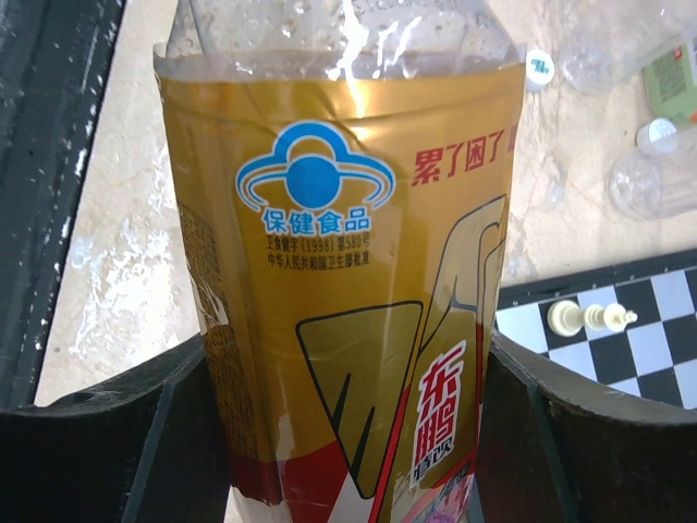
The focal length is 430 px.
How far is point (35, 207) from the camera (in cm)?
26.0
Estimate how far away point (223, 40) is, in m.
0.057
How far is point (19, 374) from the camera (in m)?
0.248
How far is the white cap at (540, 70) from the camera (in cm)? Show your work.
Real span ≈ 3.3 cm
Endpoints: (540, 50), (540, 89)
Span in pixels = 89 - 50 = 39 px
Distance from the camera = focal length * real span / span in pixels = 430 * 3.3 / 39 = 36.4 cm
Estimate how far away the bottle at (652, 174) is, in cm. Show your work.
Real span ≈ 5.9 cm
Endpoints: (652, 144), (652, 218)
Span in pixels = 218 - 144 = 74 px
Distance from the camera = focal length * real span / span in pixels = 430 * 5.9 / 74 = 34.3 cm
